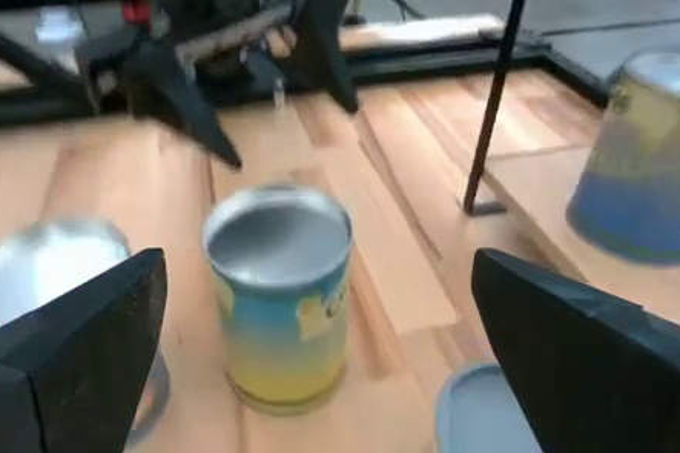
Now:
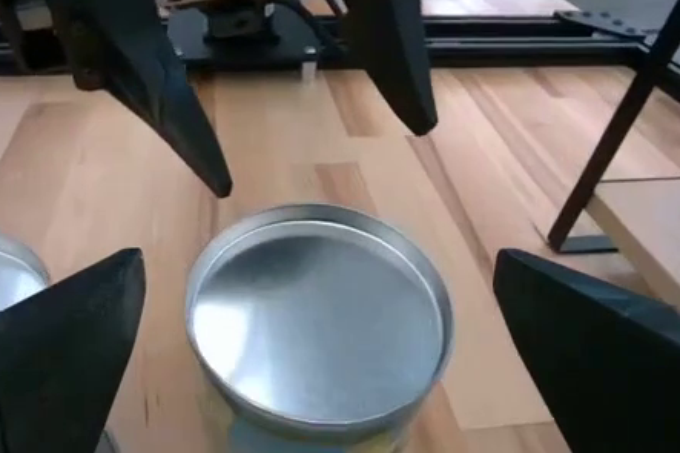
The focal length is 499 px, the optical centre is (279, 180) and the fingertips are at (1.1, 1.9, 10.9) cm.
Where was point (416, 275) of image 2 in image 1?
[338, 217]
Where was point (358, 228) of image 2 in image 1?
[305, 196]
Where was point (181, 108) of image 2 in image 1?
[205, 125]
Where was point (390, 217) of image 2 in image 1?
[348, 204]
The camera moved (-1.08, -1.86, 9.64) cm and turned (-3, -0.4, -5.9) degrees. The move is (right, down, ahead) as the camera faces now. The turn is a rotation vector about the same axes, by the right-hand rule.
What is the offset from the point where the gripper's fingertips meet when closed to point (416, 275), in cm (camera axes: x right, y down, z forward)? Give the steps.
In image 1: (338, 217)
Lens distortion: small
With the camera's turn undone = (338, 217) rotated by (3, 0.4, 5.9) degrees = (339, 197)
Shift in y = 197 - 275 = -78 px
Pixels from centre = 197 - 180 = 17 px
Depth = (focal length * move down - pixels from centre * move ahead) / shift = (499 * (-1.86) - 17 * 9.64) / (-78) = (-928.14 - 163.88) / (-78) = -1092.02 / (-78) = 14.0 cm
Right of the camera = (x - centre x) * depth / focal length = (416 - 279) * 14.0 / 499 = 3.8 cm
Down from the camera = (y - centre y) * depth / focal length = (275 - 180) * 14.0 / 499 = 2.7 cm
Offset = (right, down, depth) - fingertips = (3.8, 2.7, 14.0) - (1.1, 1.9, 10.9) = (2.7, 0.8, 3.1) cm
Between the fingers? no
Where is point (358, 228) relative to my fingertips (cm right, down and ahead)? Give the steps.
In image 1: (305, 196)
Lens distortion: small
With the camera's turn undone = (305, 196) rotated by (3, 0.4, 5.9) degrees = (308, 173)
Shift in y = 173 - 228 = -55 px
Pixels from centre = 173 - 180 = -7 px
Depth = (focal length * move down - pixels from centre * move ahead) / shift = (499 * (-1.86) - (-7) * 9.64) / (-55) = (-928.14 - (-67.48)) / (-55) = -860.66 / (-55) = 15.6 cm
Right of the camera = (x - centre x) * depth / focal length = (358 - 279) * 15.6 / 499 = 2.5 cm
Down from the camera = (y - centre y) * depth / focal length = (228 - 180) * 15.6 / 499 = 1.5 cm
Offset = (right, down, depth) - fingertips = (2.5, 1.5, 15.6) - (1.1, 1.9, 10.9) = (1.4, -0.4, 4.7) cm
Between the fingers? no
